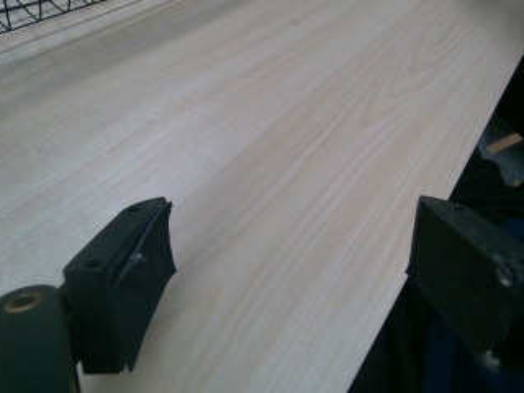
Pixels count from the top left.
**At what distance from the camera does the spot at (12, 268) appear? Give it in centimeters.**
12.2

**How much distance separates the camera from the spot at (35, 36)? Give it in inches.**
6.2

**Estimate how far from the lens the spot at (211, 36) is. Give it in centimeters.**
20.1

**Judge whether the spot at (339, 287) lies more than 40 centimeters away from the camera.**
No.

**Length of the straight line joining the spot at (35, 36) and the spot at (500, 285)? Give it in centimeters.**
19.5

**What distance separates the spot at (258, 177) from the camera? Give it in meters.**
0.177

